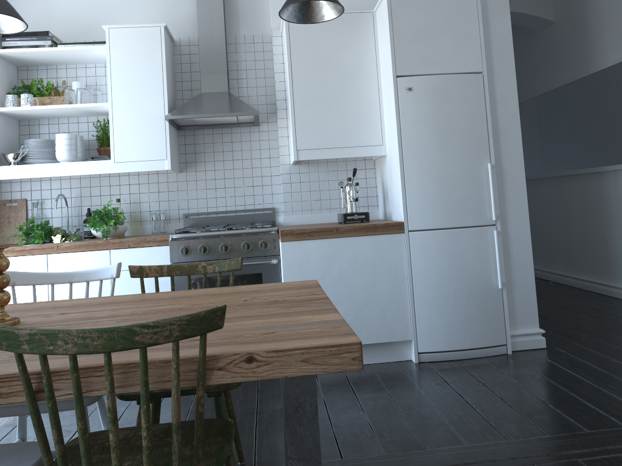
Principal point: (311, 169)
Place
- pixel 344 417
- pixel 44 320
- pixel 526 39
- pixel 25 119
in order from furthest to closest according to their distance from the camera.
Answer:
pixel 526 39 > pixel 25 119 > pixel 344 417 > pixel 44 320

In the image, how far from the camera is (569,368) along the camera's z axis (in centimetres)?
303

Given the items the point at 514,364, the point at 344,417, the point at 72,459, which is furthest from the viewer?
the point at 514,364

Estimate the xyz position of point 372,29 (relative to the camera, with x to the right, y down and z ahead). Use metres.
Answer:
(0.44, -0.99, 3.77)

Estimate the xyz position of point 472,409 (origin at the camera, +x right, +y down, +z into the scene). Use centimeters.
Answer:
(77, 115, 255)

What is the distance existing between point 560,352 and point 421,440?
1526mm

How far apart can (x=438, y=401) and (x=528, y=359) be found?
0.90 meters

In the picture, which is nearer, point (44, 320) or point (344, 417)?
point (44, 320)

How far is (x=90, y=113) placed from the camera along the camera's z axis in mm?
3965

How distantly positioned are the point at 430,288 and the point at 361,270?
453 millimetres

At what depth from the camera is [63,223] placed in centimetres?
400

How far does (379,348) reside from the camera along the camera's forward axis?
11.1 ft

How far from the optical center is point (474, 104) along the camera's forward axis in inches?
136

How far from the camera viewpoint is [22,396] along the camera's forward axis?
1105 millimetres

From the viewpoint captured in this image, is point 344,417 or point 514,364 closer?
point 344,417

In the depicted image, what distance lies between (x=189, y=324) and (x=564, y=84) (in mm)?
5292

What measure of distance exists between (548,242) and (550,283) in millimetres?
451

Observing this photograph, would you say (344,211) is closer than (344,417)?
No

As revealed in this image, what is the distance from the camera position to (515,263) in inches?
137

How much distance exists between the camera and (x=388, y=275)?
335 cm

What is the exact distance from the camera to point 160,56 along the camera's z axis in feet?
12.4

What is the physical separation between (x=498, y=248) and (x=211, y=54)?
2439mm

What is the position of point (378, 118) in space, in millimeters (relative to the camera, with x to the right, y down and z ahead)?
(473, -358, 3732)
